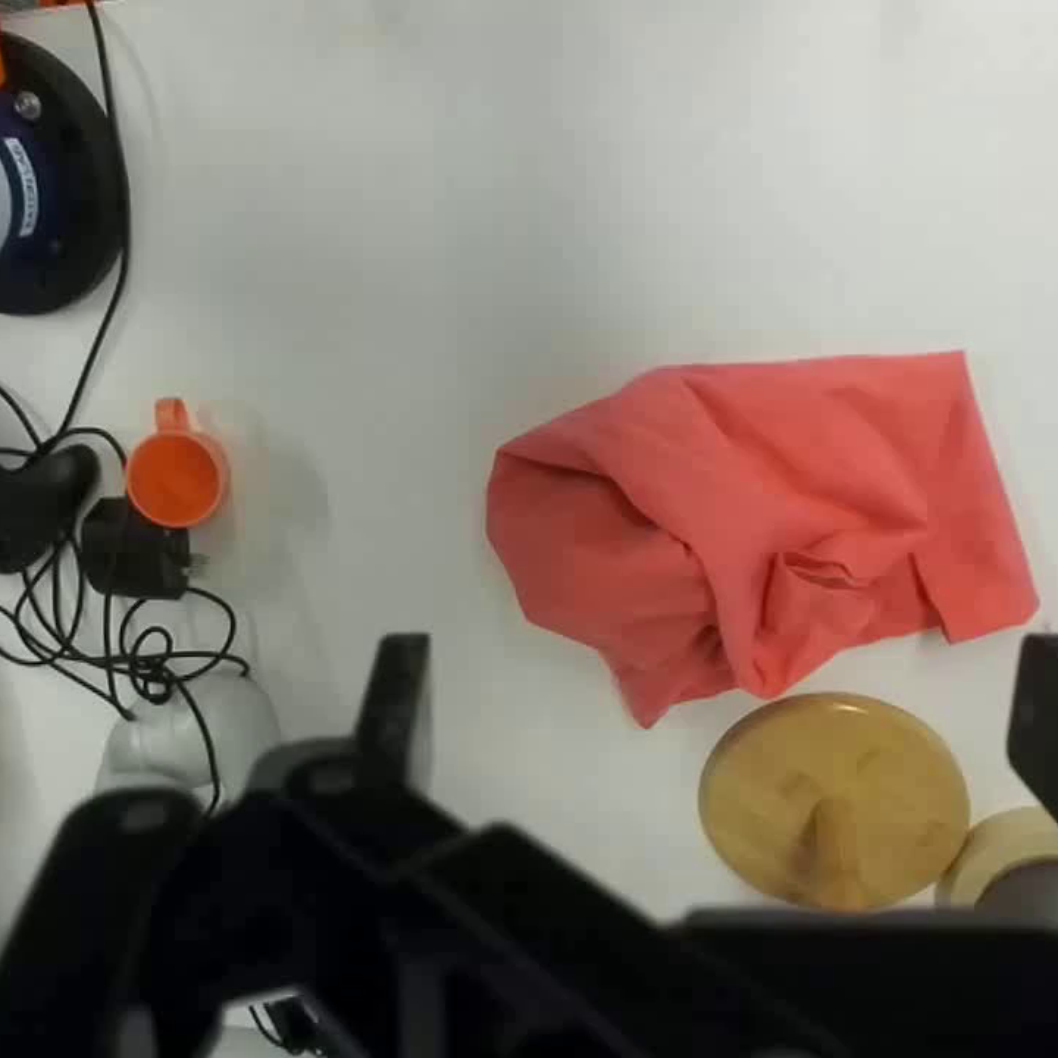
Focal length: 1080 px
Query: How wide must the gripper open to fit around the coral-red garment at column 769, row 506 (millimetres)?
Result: 174 millimetres
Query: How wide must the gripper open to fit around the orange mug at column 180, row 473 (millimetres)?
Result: 60 millimetres
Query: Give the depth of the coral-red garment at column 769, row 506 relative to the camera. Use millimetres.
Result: 533 millimetres
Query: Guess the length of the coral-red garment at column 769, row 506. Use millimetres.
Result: 266 millimetres
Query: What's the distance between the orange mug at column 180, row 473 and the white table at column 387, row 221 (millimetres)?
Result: 201 millimetres
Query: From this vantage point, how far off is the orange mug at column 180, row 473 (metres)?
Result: 0.665 metres
